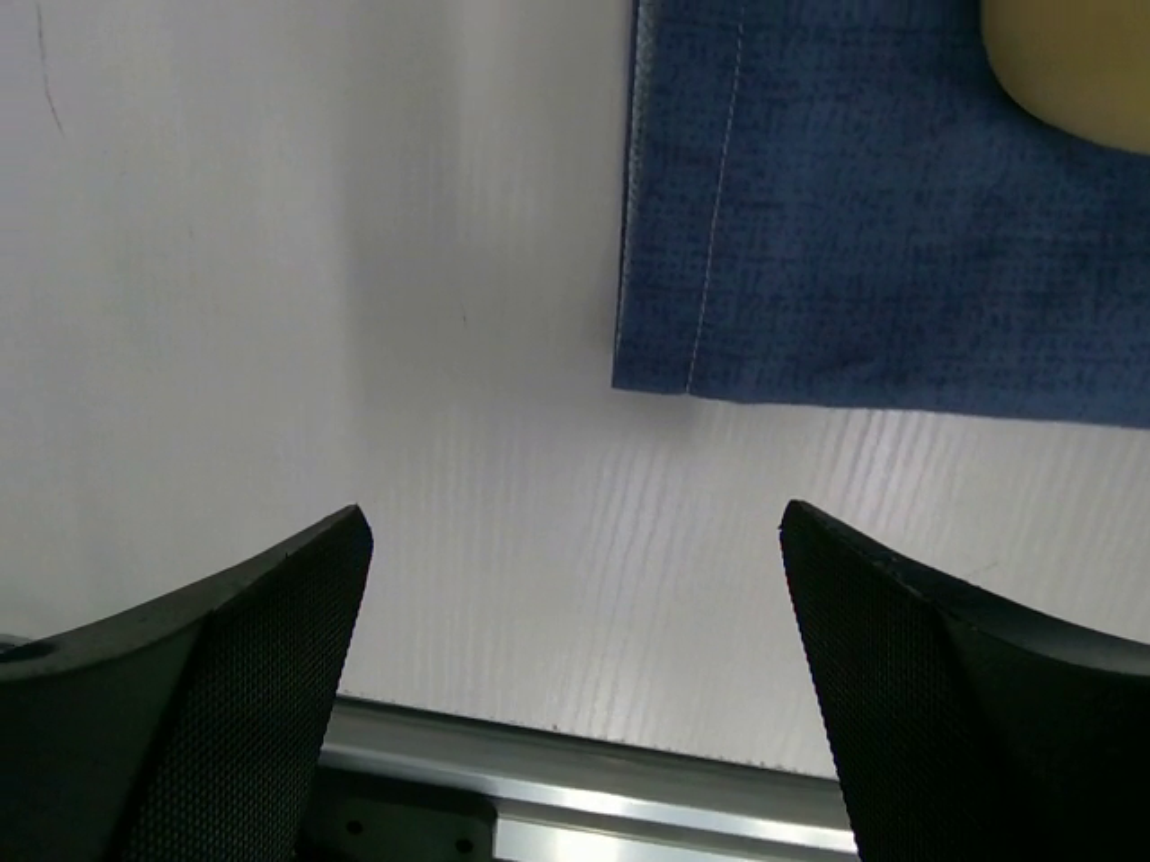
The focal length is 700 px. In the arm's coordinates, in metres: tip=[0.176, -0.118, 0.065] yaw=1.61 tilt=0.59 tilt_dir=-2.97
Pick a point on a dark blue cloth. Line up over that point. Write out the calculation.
Dark blue cloth: pixel (856, 232)
Going straight down, the gripper lands at: (592, 440)
Offset right in the image ≈ 0.066 m
Offset up in the image ≈ 0.057 m
Image right, in the arm's axes = (cos(yaw), sin(yaw)) = (cos(1.61), sin(1.61)) = (-0.039, 0.999)
Image up, in the arm's axes = (-sin(yaw), cos(yaw)) = (-0.999, -0.039)
Move = offset right × image right + offset up × image up = 0.066 × (-0.039, 0.999) + 0.057 × (-0.999, -0.039) = (-0.060, 0.064) m
Goal = tip + move = (0.176, -0.118) + (-0.060, 0.064) = (0.116, -0.054) m
Distance to move = √((-0.060)² + 0.064²) = 0.088 m
Lined up before the move (within 0.02 m)? 0.088 ≥ 0.02, so no
